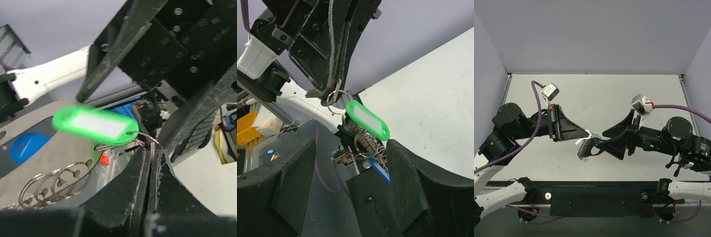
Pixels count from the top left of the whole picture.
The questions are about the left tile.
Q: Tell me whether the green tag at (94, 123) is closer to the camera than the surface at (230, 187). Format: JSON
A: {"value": true}
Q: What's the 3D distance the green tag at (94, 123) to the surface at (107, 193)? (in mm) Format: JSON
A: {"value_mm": 65}
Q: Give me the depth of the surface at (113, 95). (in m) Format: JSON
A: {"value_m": 0.880}
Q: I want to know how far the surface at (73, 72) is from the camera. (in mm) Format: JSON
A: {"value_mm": 569}
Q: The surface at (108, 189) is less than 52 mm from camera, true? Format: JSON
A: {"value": false}
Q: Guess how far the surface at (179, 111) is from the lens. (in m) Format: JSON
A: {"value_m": 0.216}
